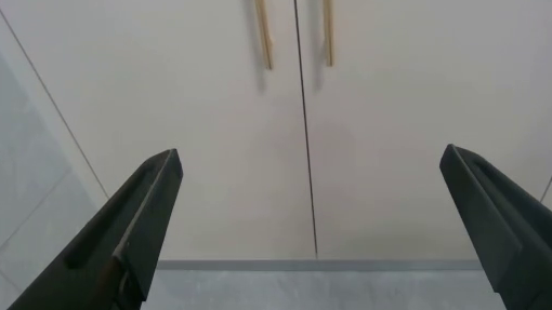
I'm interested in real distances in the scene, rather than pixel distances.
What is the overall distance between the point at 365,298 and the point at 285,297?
18.6cm

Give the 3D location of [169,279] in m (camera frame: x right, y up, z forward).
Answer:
(-0.275, -0.323, 0.886)

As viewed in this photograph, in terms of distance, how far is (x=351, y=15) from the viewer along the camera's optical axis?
45.3 cm

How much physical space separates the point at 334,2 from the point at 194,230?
0.517m

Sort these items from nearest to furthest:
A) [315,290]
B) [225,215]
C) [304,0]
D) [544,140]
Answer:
1. [304,0]
2. [544,140]
3. [225,215]
4. [315,290]

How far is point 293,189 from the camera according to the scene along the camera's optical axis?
25.13 inches

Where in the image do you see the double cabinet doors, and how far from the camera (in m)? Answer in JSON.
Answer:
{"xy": [304, 116], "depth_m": 0.548}

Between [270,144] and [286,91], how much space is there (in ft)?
0.329

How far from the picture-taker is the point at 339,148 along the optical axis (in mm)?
577

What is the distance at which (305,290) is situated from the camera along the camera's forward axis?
0.811 meters

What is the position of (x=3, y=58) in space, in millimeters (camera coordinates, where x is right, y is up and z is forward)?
(-410, 145, 537)

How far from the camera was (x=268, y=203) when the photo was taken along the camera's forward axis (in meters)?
0.666

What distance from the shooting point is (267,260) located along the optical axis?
77.1 centimetres

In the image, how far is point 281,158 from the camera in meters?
0.600

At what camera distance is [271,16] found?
0.465m

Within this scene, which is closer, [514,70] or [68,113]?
[514,70]

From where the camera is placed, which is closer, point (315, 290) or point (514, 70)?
point (514, 70)

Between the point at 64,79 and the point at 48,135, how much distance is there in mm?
121
